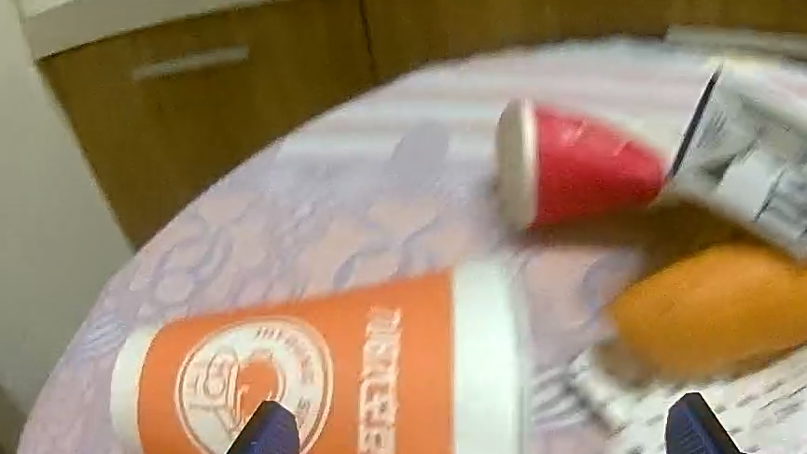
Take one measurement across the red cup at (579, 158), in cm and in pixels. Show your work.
True size ≈ 4.5 cm
Opposite edges: (574, 112), (587, 219)
Size in pixels = √((587 - 574)² + (219 - 112)²) = 108 px
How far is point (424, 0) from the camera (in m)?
0.400
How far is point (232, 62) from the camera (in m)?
0.451
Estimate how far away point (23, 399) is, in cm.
50.3
